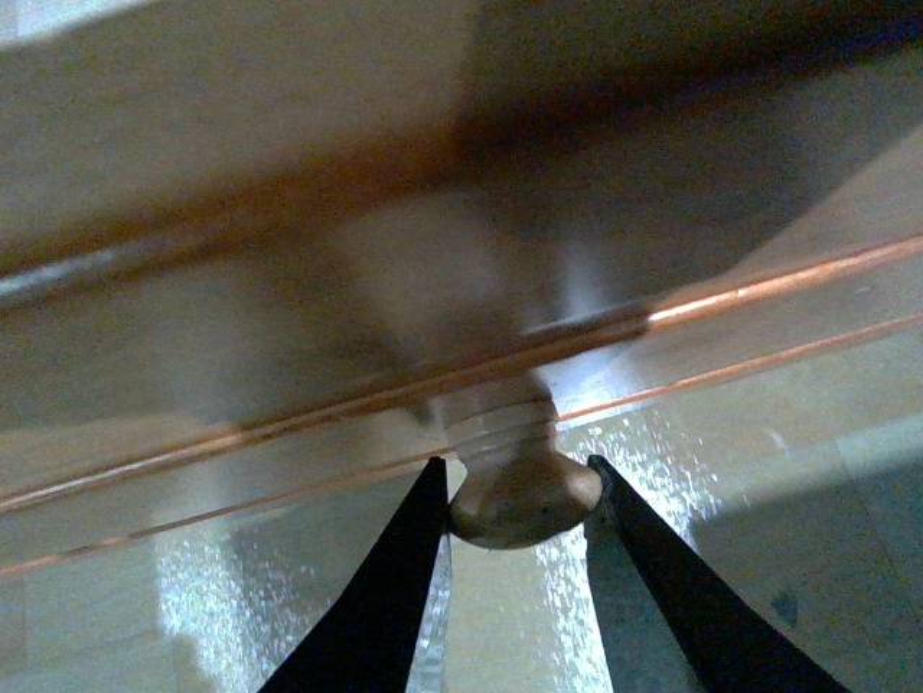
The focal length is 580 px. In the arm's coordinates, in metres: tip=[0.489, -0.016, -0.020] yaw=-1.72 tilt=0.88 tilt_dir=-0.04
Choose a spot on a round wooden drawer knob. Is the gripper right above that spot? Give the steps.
Round wooden drawer knob: at (522, 501)
Where the gripper would land: (511, 476)
Offset right in the image ≈ 0.002 m
Offset up in the image ≈ -0.006 m
Image right, in the arm's axes = (cos(yaw), sin(yaw)) = (cos(-1.72), sin(-1.72)) = (-0.149, -0.989)
Image up, in the arm's axes = (-sin(yaw), cos(yaw)) = (0.989, -0.149)
Move = offset right · image right + offset up · image up = 0.002 · (-0.149, -0.989) + (-0.006) · (0.989, -0.149) = (-0.006, -0.001) m
Target = tip + move = (0.489, -0.016) + (-0.006, -0.001) = (0.483, -0.017) m
Distance to move = √((-0.006)² + (-0.001)²) = 0.006 m
Lined up (within 0.02 m)? 0.006 < 0.02, so yes
